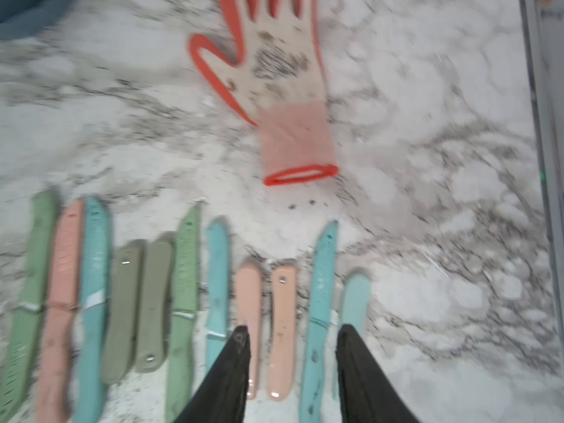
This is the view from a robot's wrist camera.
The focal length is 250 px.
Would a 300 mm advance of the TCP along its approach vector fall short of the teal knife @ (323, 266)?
no
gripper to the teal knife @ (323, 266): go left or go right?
In this image, the teal knife @ (323, 266) sits on the gripper's right.
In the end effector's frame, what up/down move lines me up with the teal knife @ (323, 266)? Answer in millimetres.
For the arm to point straight at the teal knife @ (323, 266), its up/down shift in the gripper frame is 62 mm down.
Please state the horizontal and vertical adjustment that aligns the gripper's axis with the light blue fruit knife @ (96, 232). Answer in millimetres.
The in-plane displacement from the gripper axis to the light blue fruit knife @ (96, 232) amounts to 167 mm to the left and 33 mm down.
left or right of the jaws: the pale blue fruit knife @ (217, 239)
Compared with the jaws, the pale blue fruit knife @ (217, 239) is off to the left.
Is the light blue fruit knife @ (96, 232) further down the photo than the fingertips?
No.
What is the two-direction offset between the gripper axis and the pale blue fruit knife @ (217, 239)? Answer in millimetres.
The alignment correction needed for the pale blue fruit knife @ (217, 239) in the gripper's frame is 62 mm to the left and 39 mm down.
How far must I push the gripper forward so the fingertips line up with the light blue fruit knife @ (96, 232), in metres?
Along the tool axis, the light blue fruit knife @ (96, 232) sits beyond the tool tip by 0.118 m.
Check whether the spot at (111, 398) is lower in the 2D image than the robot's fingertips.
Yes.
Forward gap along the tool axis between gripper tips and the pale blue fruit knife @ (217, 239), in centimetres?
Measured along the approach axis, the fingertips are short of the pale blue fruit knife @ (217, 239) by 11.6 cm.
